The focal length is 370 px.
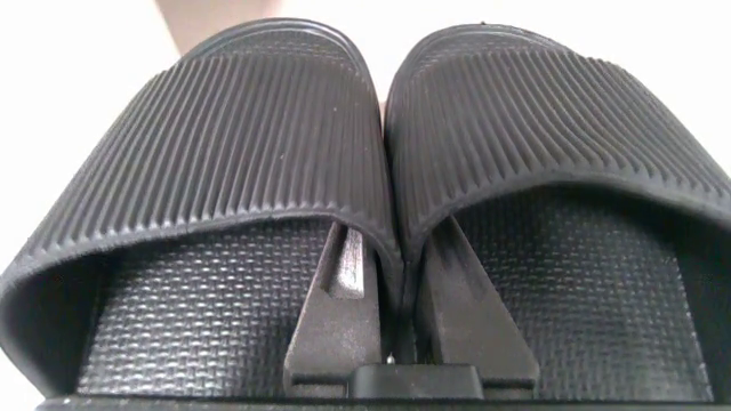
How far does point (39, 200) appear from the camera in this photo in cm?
33.8

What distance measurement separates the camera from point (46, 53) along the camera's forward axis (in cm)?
20.7
